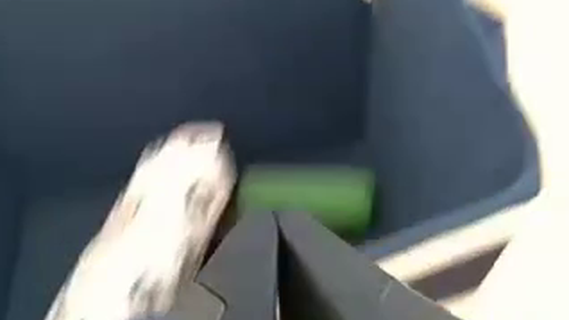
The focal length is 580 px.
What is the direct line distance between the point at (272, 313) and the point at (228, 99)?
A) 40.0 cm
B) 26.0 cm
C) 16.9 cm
A
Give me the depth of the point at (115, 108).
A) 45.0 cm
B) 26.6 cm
A
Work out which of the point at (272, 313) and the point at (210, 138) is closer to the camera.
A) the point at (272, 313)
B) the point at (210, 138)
A
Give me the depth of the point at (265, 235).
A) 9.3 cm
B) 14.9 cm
A
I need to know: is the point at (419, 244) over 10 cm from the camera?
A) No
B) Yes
B
